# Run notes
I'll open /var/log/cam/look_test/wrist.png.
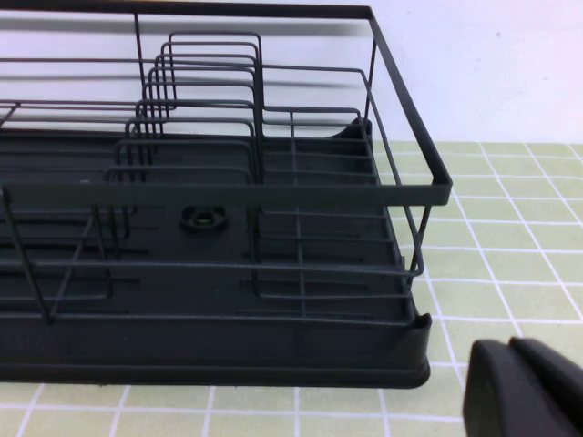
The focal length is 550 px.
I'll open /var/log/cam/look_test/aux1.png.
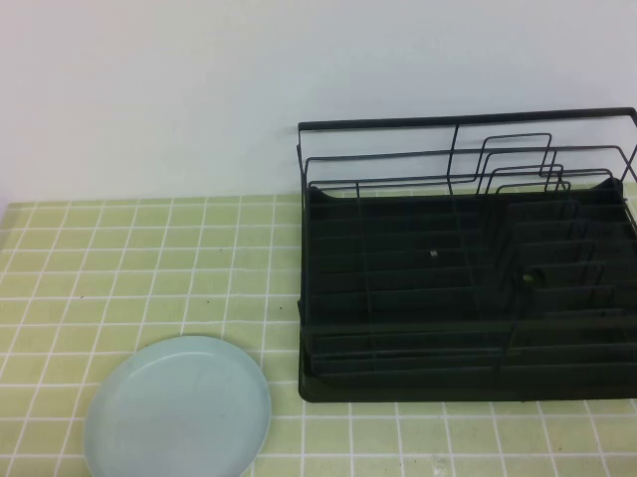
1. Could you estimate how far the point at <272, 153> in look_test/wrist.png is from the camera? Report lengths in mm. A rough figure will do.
540
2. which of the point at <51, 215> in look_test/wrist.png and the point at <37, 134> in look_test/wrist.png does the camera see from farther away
point at <37, 134> in look_test/wrist.png
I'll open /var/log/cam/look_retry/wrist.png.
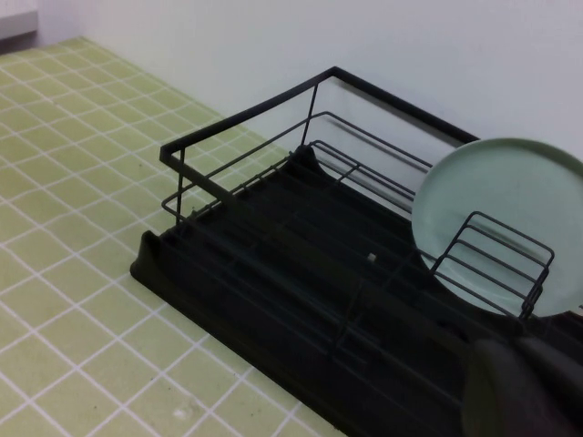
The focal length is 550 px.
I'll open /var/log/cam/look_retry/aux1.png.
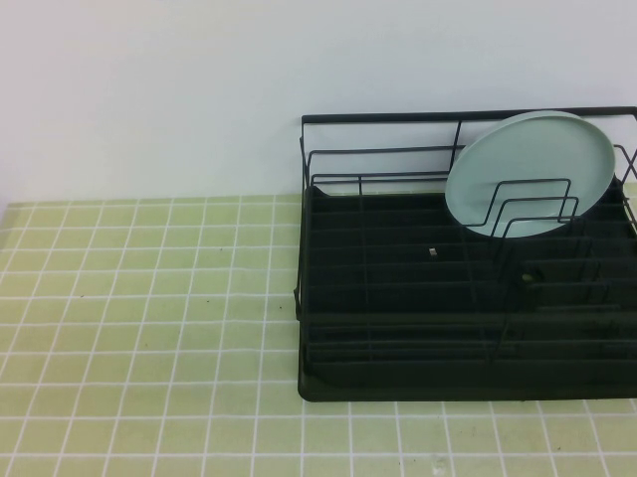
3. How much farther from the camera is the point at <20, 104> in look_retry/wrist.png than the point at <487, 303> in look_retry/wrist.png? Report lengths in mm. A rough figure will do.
91
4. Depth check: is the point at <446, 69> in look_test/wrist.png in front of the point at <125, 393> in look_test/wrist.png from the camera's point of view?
No.
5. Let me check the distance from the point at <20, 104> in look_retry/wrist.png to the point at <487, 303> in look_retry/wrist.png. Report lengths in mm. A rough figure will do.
545
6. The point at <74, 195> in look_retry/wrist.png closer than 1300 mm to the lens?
Yes.
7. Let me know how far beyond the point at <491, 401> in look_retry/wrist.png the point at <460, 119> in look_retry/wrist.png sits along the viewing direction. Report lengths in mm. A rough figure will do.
492
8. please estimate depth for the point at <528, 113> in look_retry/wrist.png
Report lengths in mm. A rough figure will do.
550
